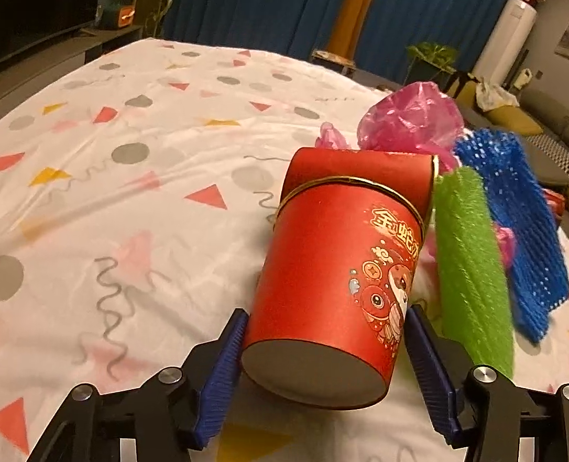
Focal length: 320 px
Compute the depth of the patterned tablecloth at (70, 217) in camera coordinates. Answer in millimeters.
166 millimeters.
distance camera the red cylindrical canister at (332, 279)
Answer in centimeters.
10.0 centimeters.
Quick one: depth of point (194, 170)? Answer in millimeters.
227 millimeters.
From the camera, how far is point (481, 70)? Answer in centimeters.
249.1 centimeters.
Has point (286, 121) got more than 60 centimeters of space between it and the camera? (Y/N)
N.
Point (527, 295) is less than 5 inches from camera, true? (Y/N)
N.
